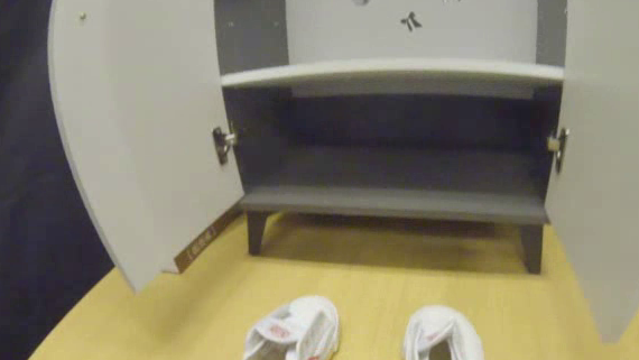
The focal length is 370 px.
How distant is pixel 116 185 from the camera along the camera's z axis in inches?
12.36

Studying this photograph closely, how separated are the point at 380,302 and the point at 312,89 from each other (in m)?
0.44

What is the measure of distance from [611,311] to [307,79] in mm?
437

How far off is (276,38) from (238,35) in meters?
0.11

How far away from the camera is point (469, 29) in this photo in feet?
1.71

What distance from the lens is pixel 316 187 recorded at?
532mm

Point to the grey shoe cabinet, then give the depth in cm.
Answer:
[394, 72], 38.6 cm

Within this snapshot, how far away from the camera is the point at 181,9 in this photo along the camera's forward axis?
361 millimetres

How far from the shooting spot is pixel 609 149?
218 millimetres

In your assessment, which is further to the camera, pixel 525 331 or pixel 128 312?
pixel 128 312

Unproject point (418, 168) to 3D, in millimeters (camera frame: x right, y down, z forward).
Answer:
(155, -22, 553)

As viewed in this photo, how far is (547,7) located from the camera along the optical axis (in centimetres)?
40.7

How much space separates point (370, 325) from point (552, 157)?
0.33 meters

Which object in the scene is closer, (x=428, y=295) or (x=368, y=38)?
(x=428, y=295)

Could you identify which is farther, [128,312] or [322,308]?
[128,312]

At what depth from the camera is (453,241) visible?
0.55m

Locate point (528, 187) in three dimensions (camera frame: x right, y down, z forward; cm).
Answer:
(29.5, 0.3, 45.1)

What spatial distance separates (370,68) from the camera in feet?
1.25
